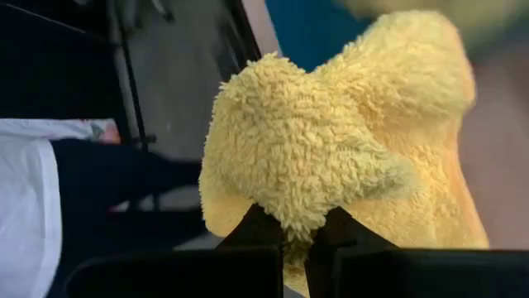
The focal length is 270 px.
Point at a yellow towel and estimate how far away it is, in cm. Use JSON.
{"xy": [333, 136], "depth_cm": 8.3}
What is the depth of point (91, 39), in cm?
207.0
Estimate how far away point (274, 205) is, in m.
0.081
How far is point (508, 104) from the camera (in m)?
0.194
